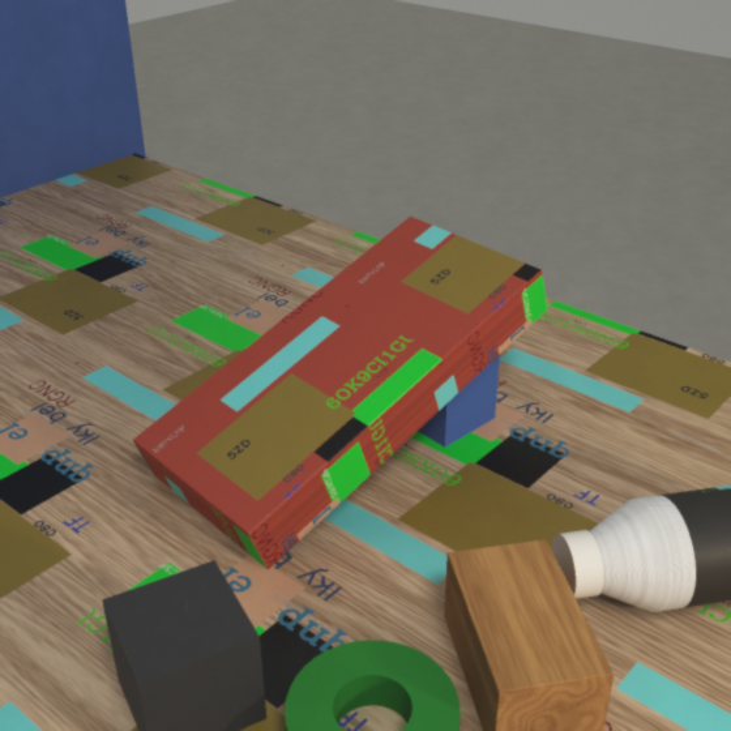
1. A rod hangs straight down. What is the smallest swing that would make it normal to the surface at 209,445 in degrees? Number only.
18
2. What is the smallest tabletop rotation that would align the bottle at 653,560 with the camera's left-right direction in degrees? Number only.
11
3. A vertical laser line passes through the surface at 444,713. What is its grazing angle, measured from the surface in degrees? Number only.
90
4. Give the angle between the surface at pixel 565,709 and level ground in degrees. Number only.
90
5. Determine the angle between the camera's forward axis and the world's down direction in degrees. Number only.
58
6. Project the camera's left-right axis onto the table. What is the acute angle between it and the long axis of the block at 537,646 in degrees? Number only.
79
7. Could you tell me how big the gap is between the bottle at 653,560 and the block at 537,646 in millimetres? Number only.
8
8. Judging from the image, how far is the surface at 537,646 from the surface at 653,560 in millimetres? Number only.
77
